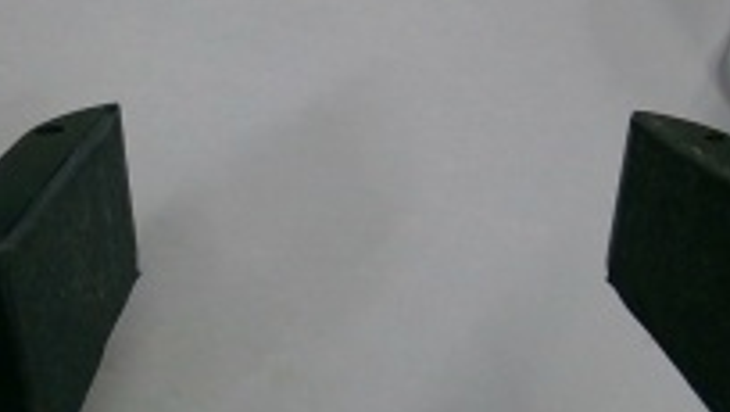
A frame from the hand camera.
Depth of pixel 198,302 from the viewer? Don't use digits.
Twelve centimetres.
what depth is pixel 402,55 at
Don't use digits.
Seventeen centimetres.
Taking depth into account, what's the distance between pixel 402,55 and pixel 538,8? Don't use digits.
Five centimetres.
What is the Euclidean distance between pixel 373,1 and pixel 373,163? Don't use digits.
Four centimetres.
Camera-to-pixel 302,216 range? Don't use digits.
Fourteen centimetres.
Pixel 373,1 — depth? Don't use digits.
Seventeen centimetres.
